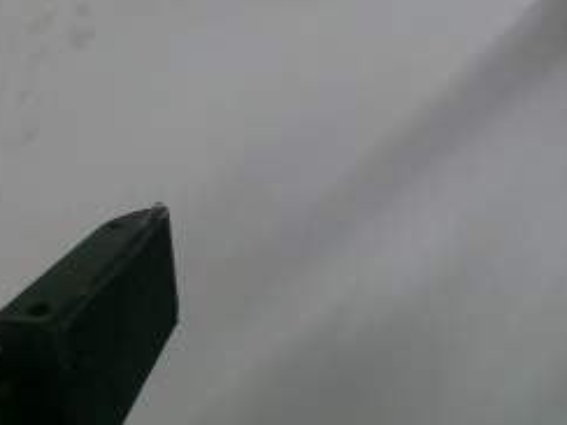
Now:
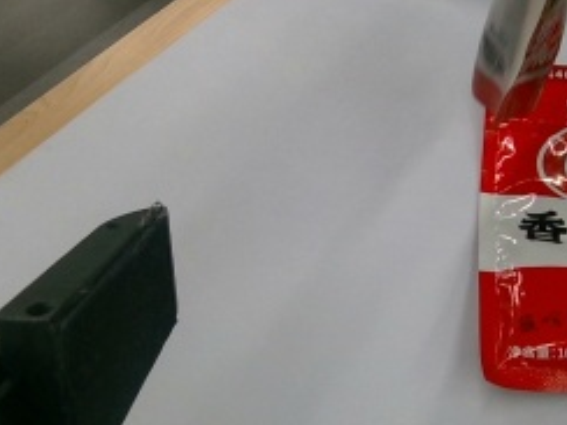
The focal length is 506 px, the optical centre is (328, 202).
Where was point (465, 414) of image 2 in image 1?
out of view
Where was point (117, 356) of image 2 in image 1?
on the gripper
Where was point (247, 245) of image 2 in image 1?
out of view
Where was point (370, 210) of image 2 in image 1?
out of view
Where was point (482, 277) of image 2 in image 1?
out of view
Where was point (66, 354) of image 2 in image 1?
on the gripper
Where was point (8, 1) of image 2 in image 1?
out of view
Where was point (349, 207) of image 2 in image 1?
out of view
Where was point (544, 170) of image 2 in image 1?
out of view
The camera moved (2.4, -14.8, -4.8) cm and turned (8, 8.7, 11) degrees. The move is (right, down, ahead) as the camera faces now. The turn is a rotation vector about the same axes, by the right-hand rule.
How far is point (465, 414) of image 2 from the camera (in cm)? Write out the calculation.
In image 1: out of view, so can't triangulate
Estimated depth ≈ 24.1 cm
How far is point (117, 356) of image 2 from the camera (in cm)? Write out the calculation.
In image 1: it moves with the camera, so can't triangulate
Estimated depth ≈ 7.6 cm
